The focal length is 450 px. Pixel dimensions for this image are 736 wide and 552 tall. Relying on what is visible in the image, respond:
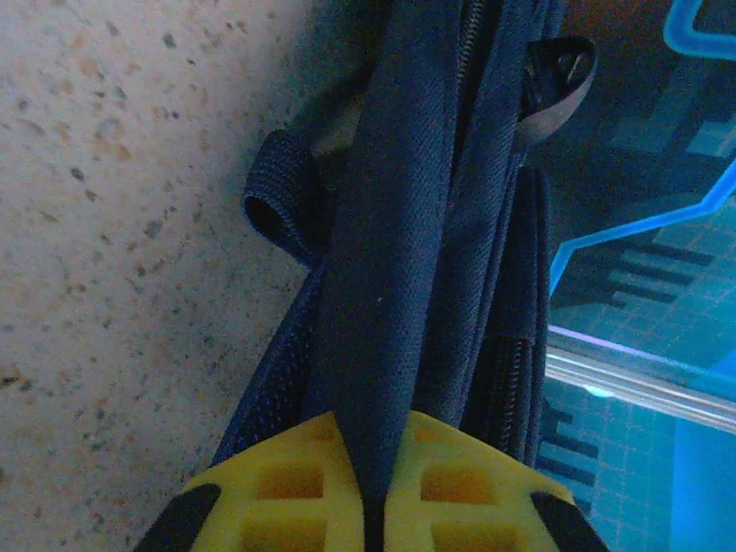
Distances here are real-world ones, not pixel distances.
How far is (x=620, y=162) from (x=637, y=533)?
550 millimetres

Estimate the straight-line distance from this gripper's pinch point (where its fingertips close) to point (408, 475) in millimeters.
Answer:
27

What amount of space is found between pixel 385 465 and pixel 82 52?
0.273ft

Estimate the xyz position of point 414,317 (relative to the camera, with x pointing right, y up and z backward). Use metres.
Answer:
(0.008, -0.007, -0.077)

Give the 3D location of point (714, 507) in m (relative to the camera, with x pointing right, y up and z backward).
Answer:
(0.512, -0.343, -0.655)

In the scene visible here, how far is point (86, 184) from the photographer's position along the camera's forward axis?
81 mm

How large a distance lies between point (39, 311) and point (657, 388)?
33.60 inches

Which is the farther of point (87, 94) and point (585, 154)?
point (585, 154)

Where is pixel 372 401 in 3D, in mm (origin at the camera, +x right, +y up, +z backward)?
(1, -20, -72)

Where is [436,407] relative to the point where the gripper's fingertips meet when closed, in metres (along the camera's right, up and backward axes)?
(0.014, 0.006, -0.004)

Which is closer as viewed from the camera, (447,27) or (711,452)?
(447,27)

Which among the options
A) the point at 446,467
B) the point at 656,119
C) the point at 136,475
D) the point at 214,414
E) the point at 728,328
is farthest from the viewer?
the point at 728,328

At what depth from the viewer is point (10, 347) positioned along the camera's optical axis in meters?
0.076

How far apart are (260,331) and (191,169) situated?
0.237 feet

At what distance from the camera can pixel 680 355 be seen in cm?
65.7

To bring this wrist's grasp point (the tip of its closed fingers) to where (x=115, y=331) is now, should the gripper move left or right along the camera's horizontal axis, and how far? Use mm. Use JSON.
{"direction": "left", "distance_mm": 56}

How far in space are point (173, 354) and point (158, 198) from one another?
0.141 feet

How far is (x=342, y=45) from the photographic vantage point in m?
0.161

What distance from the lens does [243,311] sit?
0.147m

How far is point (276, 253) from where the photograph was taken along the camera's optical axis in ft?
0.517

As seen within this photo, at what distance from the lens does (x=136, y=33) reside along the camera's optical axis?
82 millimetres

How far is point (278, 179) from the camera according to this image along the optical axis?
0.116 m

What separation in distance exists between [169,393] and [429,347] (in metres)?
0.072

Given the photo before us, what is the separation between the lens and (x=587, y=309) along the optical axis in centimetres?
65.4

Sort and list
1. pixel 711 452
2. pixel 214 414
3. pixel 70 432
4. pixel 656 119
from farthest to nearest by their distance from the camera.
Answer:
pixel 711 452 > pixel 656 119 > pixel 214 414 > pixel 70 432

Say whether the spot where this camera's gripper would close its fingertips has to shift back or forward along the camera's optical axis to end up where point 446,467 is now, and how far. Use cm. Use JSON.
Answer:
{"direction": "back", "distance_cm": 2.3}

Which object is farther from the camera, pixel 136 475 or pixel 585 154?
pixel 585 154
